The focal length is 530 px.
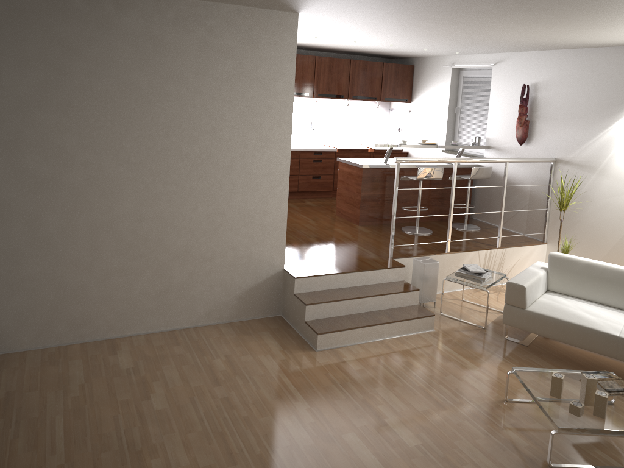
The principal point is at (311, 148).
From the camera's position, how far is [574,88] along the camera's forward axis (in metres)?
6.22

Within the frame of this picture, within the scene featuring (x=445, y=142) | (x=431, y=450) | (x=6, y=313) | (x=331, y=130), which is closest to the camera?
(x=431, y=450)

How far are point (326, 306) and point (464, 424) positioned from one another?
4.98 feet

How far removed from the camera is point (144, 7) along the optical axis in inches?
165

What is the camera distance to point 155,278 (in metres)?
4.48

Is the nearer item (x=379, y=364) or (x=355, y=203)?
(x=379, y=364)

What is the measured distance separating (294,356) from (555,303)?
2328mm

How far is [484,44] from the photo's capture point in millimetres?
6315

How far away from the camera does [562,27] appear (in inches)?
183

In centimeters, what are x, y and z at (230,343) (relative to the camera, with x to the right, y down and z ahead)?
(-68, 161, 442)

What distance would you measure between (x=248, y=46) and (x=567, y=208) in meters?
4.25

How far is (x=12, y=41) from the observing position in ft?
12.6

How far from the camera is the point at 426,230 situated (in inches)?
266

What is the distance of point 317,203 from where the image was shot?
806cm

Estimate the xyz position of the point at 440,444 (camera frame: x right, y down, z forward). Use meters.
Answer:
(0.79, 1.82, 3.28)

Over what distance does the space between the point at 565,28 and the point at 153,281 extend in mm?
4179

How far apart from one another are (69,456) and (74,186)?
189cm

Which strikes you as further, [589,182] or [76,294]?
[589,182]

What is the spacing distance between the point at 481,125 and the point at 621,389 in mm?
4691

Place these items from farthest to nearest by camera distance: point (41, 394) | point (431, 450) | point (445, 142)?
point (445, 142) > point (41, 394) > point (431, 450)

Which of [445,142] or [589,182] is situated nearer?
[589,182]

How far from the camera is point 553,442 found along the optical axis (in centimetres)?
311

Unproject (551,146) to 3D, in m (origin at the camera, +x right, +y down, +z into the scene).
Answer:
(2.91, -0.03, 6.50)
